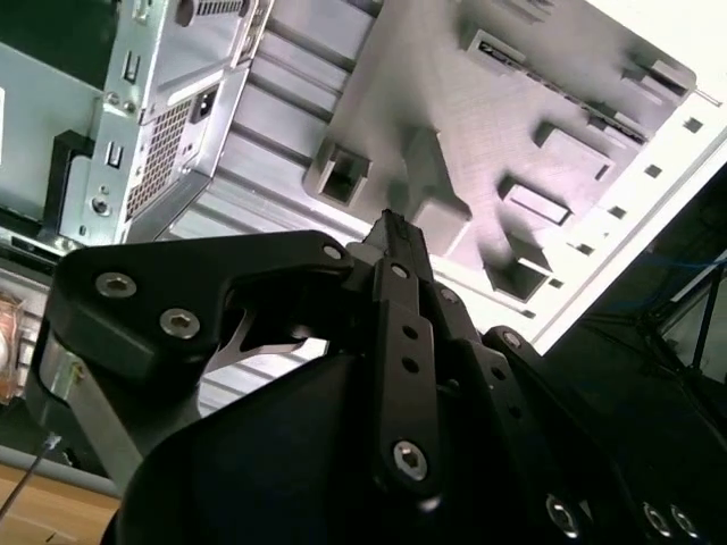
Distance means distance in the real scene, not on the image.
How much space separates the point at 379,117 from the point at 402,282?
0.793ft

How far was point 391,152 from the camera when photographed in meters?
0.34

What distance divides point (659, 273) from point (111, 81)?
147.8cm

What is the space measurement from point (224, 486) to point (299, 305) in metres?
0.06

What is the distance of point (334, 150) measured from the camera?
33.2 centimetres

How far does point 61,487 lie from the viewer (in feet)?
2.76

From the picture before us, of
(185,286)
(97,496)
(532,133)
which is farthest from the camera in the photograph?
(97,496)

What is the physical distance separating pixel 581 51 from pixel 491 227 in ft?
0.46

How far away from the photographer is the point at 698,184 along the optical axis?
351 millimetres

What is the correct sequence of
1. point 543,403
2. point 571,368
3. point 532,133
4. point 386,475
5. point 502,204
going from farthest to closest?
point 571,368 → point 502,204 → point 532,133 → point 543,403 → point 386,475

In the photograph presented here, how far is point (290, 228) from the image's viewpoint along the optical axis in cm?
39.0

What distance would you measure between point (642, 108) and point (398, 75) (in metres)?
0.18

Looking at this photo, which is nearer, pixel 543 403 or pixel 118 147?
pixel 543 403

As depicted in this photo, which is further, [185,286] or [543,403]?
[543,403]

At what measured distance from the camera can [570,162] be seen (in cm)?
33.3

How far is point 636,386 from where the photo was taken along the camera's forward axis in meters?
1.52

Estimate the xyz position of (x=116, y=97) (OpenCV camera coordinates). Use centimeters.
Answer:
(-9.6, -6.7, 17.4)

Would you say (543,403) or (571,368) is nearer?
(543,403)

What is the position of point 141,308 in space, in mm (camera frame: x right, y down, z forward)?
(-37, 7, 75)

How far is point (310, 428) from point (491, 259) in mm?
341

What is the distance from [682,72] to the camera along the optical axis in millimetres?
306

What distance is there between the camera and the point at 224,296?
87mm

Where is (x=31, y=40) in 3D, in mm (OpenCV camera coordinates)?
(-141, -97, 189)
